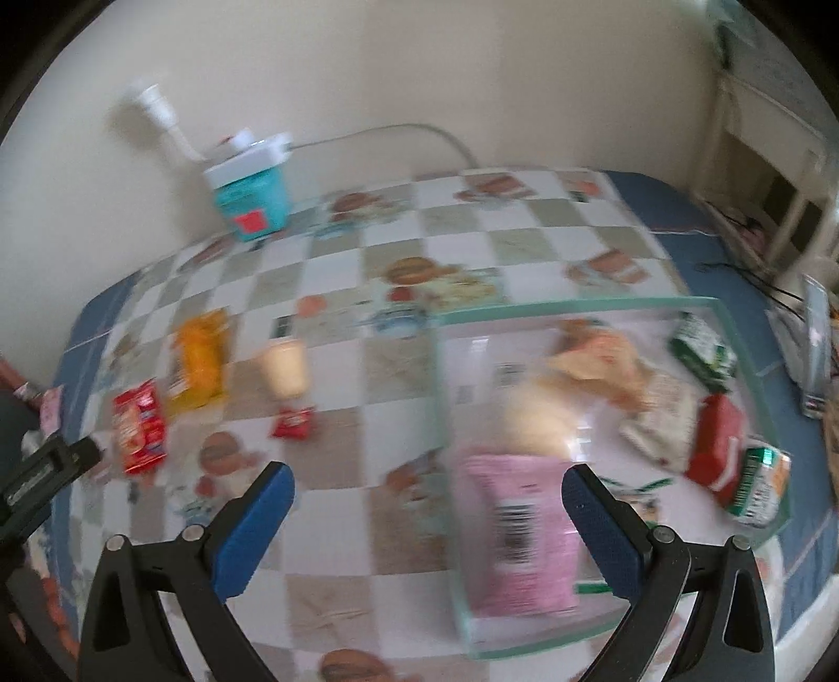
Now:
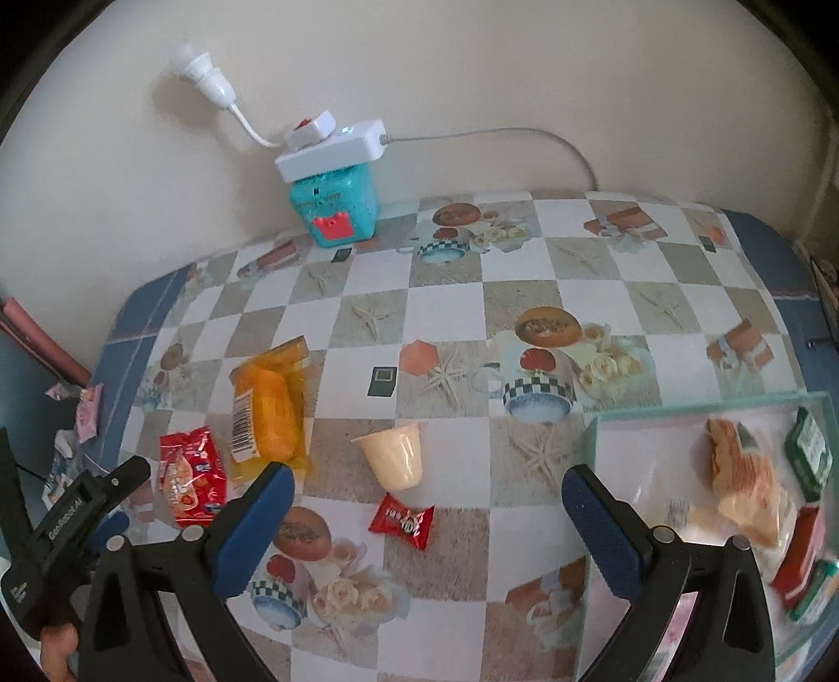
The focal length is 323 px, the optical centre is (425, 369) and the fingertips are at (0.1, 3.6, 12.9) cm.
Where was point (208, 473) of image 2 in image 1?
[151, 419]
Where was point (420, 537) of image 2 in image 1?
[307, 435]
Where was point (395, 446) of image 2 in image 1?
[281, 358]
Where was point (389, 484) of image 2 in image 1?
[280, 395]
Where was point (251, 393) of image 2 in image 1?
[184, 344]
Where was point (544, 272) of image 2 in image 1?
[413, 233]
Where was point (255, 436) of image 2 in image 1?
[186, 373]
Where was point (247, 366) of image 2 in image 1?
[181, 329]
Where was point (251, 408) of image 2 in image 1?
[183, 355]
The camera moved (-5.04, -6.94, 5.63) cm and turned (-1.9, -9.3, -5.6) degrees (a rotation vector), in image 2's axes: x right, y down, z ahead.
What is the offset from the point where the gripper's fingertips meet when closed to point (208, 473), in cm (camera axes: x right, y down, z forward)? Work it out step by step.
Match in image 1: (151, 419)
Lens distortion: too large to triangulate
Depth ≈ 21.0 cm
Right of the camera ≈ -17.6 cm
Down from the camera ≈ 8.5 cm
From the fingertips = (right, down, depth) − fingertips = (-17.6, 8.5, 21.0) − (0.1, 3.6, 12.9) = (-17.7, 4.9, 8.1) cm
Would closing now pinch that exact spot? no
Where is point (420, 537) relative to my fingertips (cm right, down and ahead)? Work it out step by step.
Match in image 1: (307, 435)
Lens distortion: too large to triangulate
Depth ≈ 16.9 cm
Right of the camera ≈ -0.2 cm
Down from the camera ≈ 9.7 cm
From the fingertips = (right, down, depth) − fingertips = (-0.2, 9.7, 16.9) − (0.1, 3.6, 12.9) = (-0.3, 6.1, 4.0) cm
Would closing now pinch that exact spot? no
